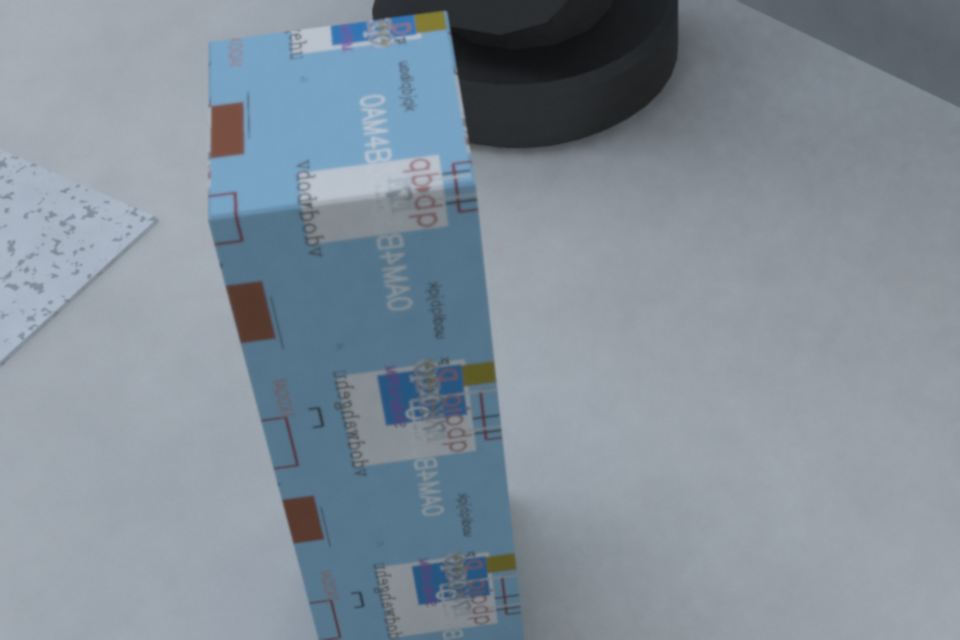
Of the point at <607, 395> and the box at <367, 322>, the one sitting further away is the point at <607, 395>.
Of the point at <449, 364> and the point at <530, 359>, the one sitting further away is the point at <530, 359>.
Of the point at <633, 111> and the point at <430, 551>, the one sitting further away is the point at <633, 111>.
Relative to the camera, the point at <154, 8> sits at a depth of eight hundred thirty millimetres.
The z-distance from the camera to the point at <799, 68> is seven hundred fifty-eight millimetres.
